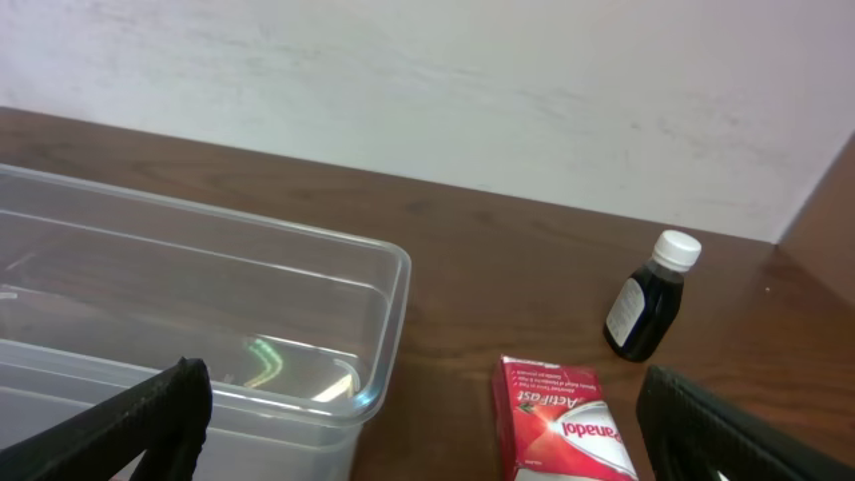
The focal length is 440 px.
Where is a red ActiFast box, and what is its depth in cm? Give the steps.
Position in the image: (559, 436)
Opposite edges: (497, 418), (612, 418)
Span in the image = 612 - 497 = 115 px
Actual span ~ 6.9 cm
Depth = focal length * actual span / span in the image = 440 * 6.9 / 115 = 26.4 cm
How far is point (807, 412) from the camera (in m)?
0.35
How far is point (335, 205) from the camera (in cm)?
50.9
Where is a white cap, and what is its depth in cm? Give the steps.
Position in the image: (677, 246)
Opposite edges: (668, 268), (684, 234)
Span in the image = sqrt((684 - 668)**2 + (268 - 234)**2) = 38 px
Actual span ~ 2.9 cm
Depth = focal length * actual span / span in the image = 440 * 2.9 / 38 = 33.6 cm
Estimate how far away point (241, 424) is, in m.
0.19
